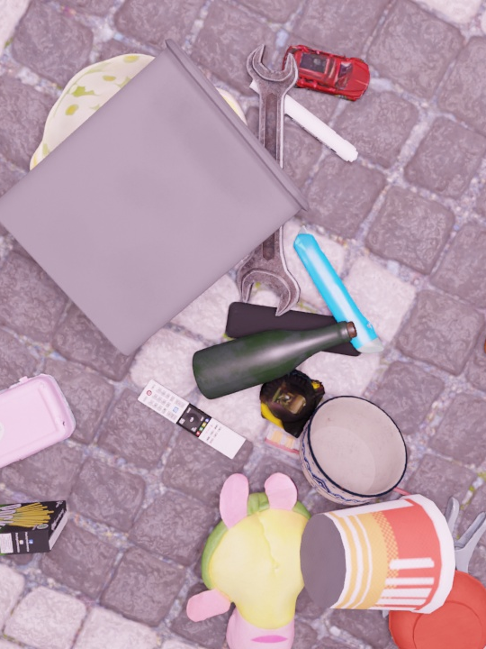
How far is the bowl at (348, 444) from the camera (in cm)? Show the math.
Edge pixels: (353, 396), (353, 506)
Real size across the line of sight ≈ 11.8 cm
Size in pixels = 506 - 396 = 110 px
Focal length ≈ 830 px
Distance from the camera = focal length · real size / size in pixels = 830 · 11.8 / 110 = 89.0 cm
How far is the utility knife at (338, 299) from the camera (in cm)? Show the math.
Edge pixels: (296, 235), (374, 353)
Real size across the line of sight ≈ 15.0 cm
Size in pixels = √((374 - 296)² + (353 - 235)²) = 141 px
Distance from the camera = focal length · real size / size in pixels = 830 · 15.0 / 141 = 88.3 cm
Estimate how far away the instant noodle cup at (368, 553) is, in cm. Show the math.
Edge pixels: (299, 553), (455, 553)
Real size across the line of sight ≈ 16.4 cm
Size in pixels = 455 - 299 = 156 px
Distance from the camera = focal length · real size / size in pixels = 830 · 16.4 / 156 = 87.3 cm
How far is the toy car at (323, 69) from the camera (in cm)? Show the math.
Edge pixels: (287, 52), (369, 71)
Real size across the line of sight ≈ 8.6 cm
Size in pixels = √((369 - 287)² + (71 - 52)²) = 84 px
Distance from the camera = focal length · real size / size in pixels = 830 · 8.6 / 84 = 85.0 cm
